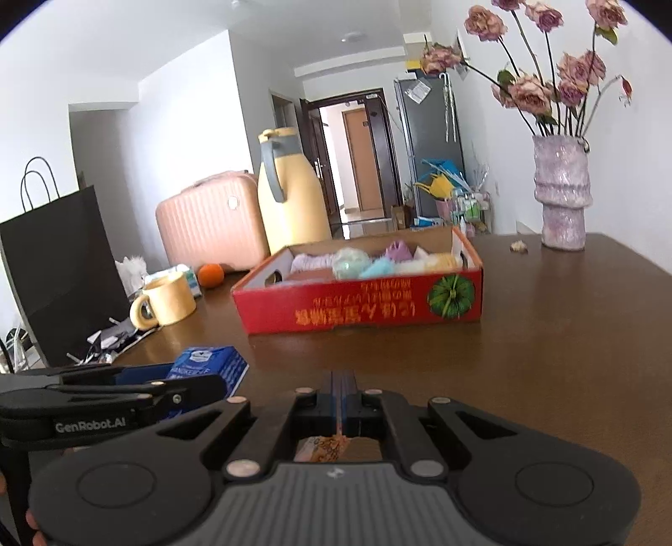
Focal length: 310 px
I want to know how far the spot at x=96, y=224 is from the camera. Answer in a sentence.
The camera depth at the spot at x=96, y=224 is 52.0 cm.
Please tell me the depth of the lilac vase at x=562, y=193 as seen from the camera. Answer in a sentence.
The lilac vase at x=562, y=193 sits 47.7 cm from the camera.
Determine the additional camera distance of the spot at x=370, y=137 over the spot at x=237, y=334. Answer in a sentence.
The extra depth of the spot at x=370, y=137 over the spot at x=237, y=334 is 408.8 cm.
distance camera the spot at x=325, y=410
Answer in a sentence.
The distance from the camera to the spot at x=325, y=410 comes out to 10.3 cm.
